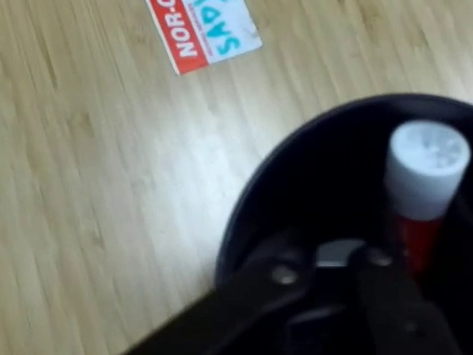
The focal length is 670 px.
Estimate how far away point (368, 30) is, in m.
0.284
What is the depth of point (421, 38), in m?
0.287
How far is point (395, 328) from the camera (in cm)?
9.8
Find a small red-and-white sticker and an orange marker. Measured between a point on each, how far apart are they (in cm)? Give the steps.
Small red-and-white sticker: at (197, 8), depth ≈ 27.4 cm
Orange marker: at (423, 196), depth ≈ 15.2 cm
Gap across the image ≈ 9.8 cm
Depth gap = 27.4 - 15.2 = 12.2 cm
Straight-line distance = √(gap across the image² + depth gap²) = √(9.8² + 12.2²) = 15.6 cm
